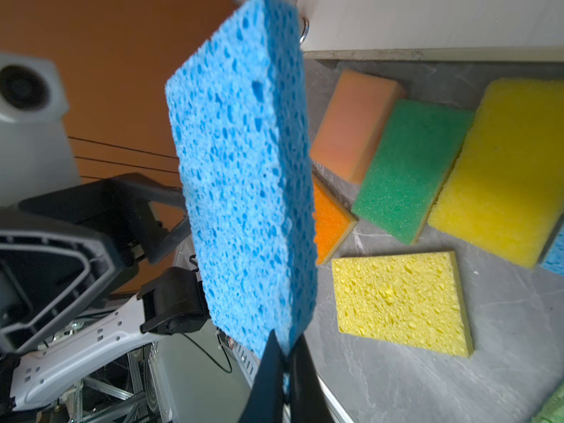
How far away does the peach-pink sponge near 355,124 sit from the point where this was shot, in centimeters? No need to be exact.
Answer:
25 cm
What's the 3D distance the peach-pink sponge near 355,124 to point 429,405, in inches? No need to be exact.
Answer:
10 in
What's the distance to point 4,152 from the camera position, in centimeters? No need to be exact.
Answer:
13 cm
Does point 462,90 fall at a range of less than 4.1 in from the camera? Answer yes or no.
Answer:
no
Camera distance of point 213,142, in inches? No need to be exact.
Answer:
3 in
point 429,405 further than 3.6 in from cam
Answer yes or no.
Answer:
yes
